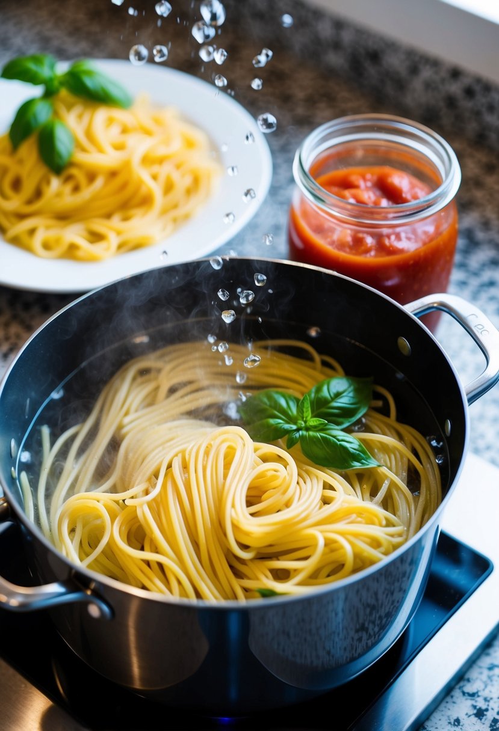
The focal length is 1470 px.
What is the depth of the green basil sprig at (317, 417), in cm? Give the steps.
Opposite edges: (238, 409), (368, 408)
Actual size ≈ 6.3 cm
Size in pixels = √((368 - 238)² + (409 - 408)²) = 130 px
Distance from the camera = focal length · actual size / size in pixels = 1470 · 6.3 / 130 = 71.2 cm
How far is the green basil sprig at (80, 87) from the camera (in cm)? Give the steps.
Opposite edges: (13, 147), (96, 69)
Actual size ≈ 6.9 cm
Size in pixels = √((96 - 13)² + (147 - 69)²) = 114 px
Distance from the camera = focal length · actual size / size in pixels = 1470 · 6.9 / 114 = 89.0 cm
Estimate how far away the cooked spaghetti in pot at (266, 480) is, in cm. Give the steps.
Opposite edges: (21, 478), (441, 478)
Actual size ≈ 19.9 cm
Size in pixels = 441 - 21 = 420 px
Distance from the camera = focal length · actual size / size in pixels = 1470 · 19.9 / 420 = 69.6 cm
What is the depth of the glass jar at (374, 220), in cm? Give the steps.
Opposite edges: (400, 117), (400, 304)
Actual size ≈ 9.8 cm
Size in pixels = 304 - 117 = 187 px
Distance from the camera = focal length · actual size / size in pixels = 1470 · 9.8 / 187 = 77.0 cm
